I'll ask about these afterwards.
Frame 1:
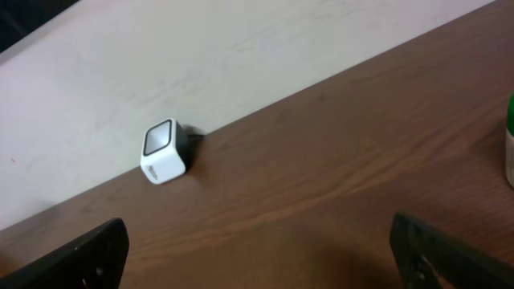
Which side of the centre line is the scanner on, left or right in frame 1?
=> Left.
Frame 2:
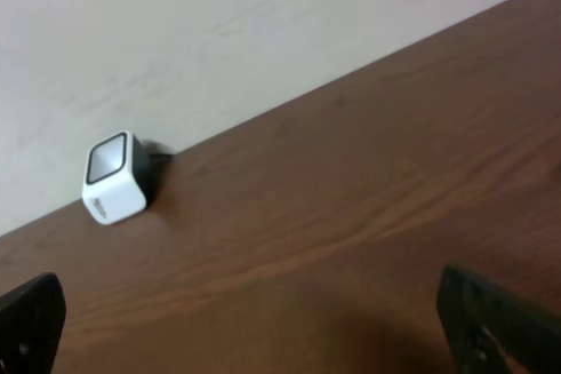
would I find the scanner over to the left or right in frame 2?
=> Left.
